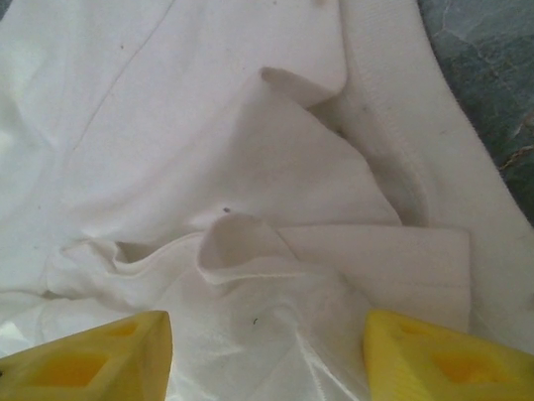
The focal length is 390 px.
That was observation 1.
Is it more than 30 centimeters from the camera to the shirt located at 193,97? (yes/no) No
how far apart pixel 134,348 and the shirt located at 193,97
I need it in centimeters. 10 centimeters
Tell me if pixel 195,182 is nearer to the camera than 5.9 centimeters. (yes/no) No
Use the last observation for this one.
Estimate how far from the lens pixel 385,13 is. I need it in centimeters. 11 centimeters
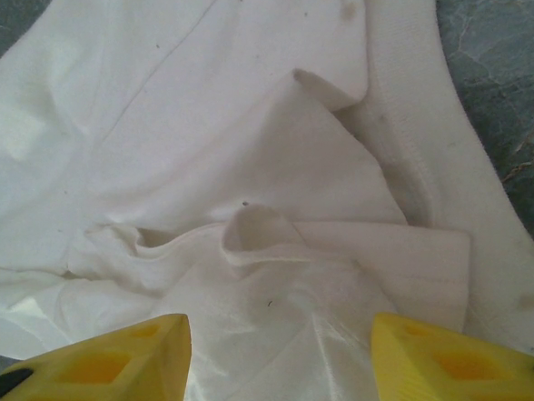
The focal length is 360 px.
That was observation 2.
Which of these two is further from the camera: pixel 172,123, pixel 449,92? Pixel 172,123
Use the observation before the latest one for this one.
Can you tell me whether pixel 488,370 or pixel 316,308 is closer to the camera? Pixel 488,370
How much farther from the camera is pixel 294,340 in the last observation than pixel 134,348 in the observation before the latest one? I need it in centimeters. 4 centimeters
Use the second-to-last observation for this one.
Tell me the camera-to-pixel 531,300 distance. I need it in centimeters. 11 centimeters
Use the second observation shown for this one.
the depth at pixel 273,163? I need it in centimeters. 12 centimeters
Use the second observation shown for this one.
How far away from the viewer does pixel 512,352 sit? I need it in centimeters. 7 centimeters
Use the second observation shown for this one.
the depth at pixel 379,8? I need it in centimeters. 12 centimeters
